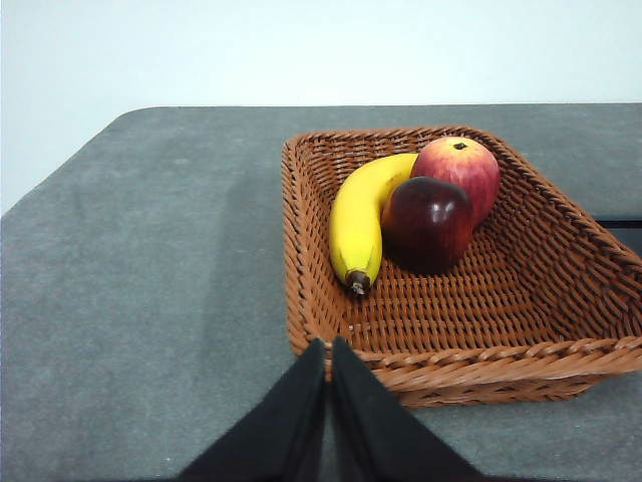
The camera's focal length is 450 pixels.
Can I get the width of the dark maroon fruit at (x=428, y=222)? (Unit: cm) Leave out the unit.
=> 6.1
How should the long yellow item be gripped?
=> Gently, around its middle
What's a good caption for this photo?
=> Fruit in a woven basket
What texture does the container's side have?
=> It has a brown woven, wicker-like texture.
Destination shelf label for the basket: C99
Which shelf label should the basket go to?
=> C99
